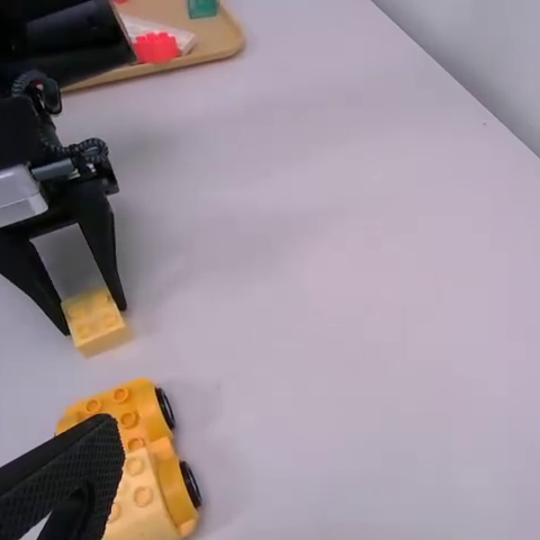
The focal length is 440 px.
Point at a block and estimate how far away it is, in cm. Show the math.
Location: (98, 326)
Edges: (86, 293), (107, 350)
Size in pixels = √((107 - 86)² + (350 - 293)²) = 61 px
Real size ≈ 4.1 cm
Distance = focal length · real size / size in pixels = 440 · 4.1 / 61 = 29.6 cm
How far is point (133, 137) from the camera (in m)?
0.412
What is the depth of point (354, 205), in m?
0.394
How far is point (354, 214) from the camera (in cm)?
38.8
